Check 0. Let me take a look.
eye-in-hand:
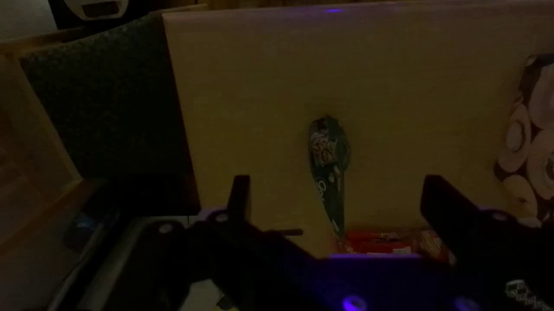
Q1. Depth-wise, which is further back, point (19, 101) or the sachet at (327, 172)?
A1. point (19, 101)

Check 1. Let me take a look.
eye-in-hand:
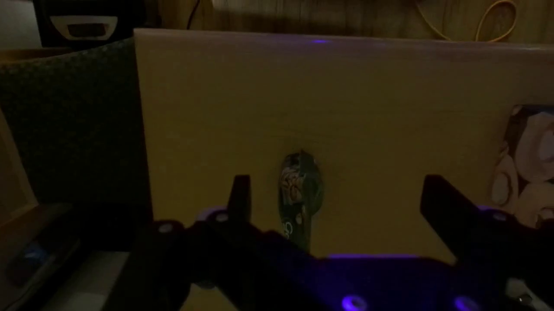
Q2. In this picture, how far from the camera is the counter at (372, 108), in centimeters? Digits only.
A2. 46.3

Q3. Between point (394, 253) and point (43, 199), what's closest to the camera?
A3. point (394, 253)

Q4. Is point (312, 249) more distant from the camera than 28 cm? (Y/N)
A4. Y

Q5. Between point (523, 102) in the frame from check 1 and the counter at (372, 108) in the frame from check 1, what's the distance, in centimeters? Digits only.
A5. 21.1

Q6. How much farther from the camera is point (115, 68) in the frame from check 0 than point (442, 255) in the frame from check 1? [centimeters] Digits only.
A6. 25.6

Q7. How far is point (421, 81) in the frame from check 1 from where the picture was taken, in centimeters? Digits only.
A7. 44.8

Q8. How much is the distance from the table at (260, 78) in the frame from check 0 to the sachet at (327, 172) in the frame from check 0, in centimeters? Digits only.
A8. 18.8

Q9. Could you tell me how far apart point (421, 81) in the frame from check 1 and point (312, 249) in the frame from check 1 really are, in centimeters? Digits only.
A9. 31.8

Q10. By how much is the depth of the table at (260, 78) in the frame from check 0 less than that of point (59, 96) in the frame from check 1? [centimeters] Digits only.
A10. 27.0

